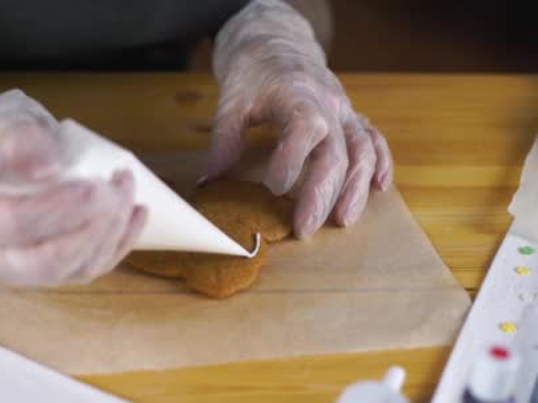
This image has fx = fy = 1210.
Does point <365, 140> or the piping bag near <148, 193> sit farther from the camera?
Point <365, 140> is further away.

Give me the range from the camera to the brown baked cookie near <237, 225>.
Approximately 80.9 cm.

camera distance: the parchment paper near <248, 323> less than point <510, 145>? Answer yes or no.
Yes.

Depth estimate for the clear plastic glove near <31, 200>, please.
Estimated at 65.4 cm.

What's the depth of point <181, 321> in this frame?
Around 74.6 cm.

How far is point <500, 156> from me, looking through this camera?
It's about 93.3 cm away.

